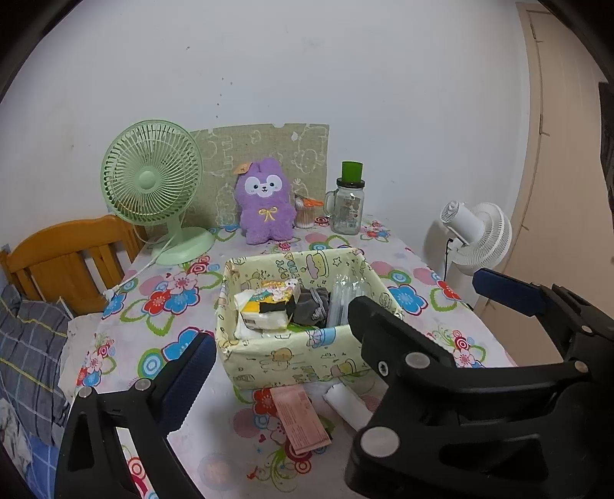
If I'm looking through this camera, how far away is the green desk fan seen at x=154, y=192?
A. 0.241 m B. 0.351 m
B
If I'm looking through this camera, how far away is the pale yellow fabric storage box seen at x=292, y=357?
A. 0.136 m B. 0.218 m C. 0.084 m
B
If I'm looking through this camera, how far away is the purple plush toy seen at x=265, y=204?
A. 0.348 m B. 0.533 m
B
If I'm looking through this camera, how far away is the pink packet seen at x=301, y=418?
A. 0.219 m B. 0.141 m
A
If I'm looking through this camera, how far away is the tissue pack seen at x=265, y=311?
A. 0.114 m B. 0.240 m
B
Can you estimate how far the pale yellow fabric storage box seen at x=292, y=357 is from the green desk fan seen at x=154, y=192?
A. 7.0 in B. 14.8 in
B
